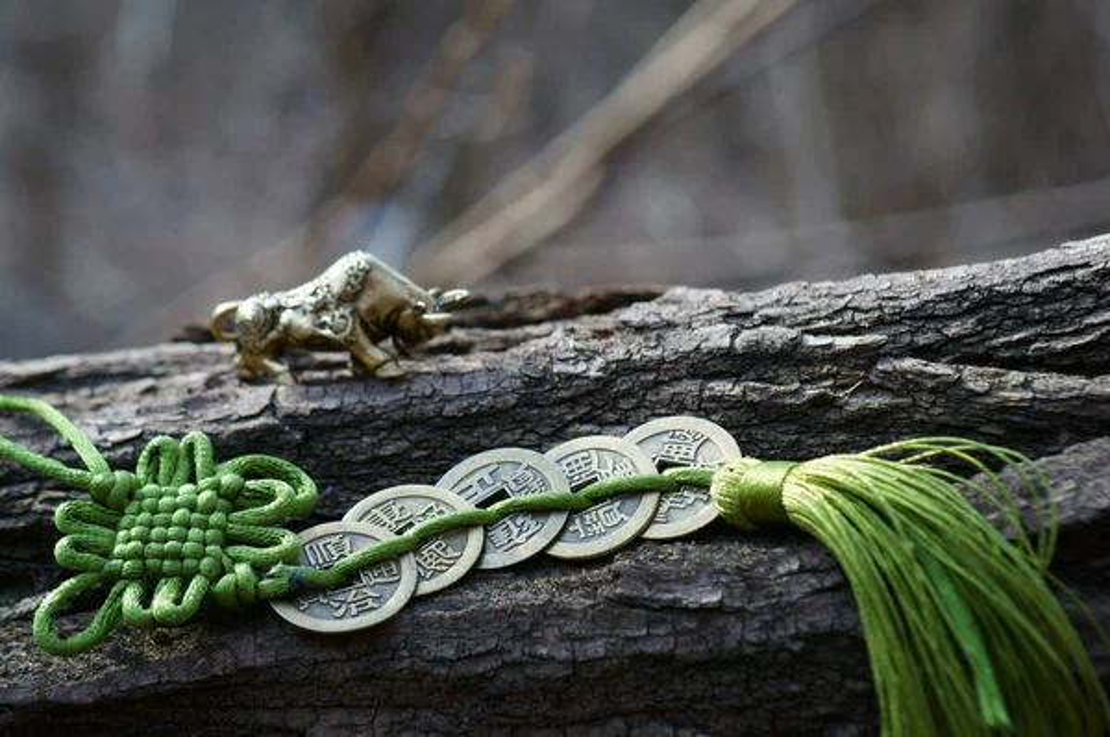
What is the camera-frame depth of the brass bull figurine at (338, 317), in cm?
66.1
